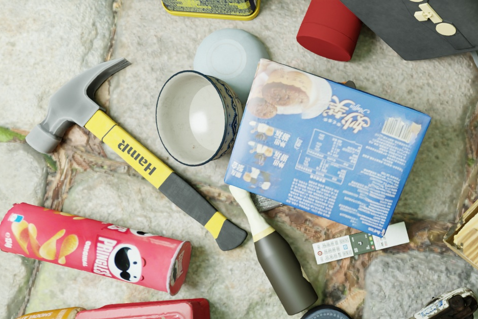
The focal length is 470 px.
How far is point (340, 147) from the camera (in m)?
0.532
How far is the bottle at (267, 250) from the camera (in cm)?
60.6
